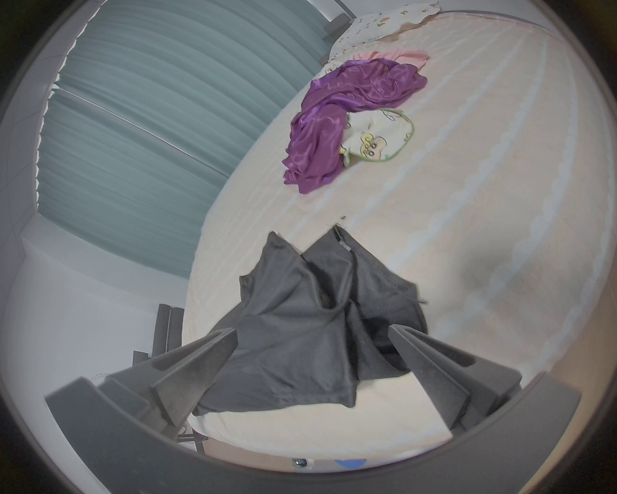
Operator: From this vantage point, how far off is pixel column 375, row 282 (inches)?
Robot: 6.0 in
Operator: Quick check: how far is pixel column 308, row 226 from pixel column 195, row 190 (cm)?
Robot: 169.3 cm
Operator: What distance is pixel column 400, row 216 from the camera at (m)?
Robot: 0.165 m
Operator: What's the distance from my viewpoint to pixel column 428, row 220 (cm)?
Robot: 14.1 cm
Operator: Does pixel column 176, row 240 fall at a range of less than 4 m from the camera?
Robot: yes
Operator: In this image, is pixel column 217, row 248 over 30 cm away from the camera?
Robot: yes
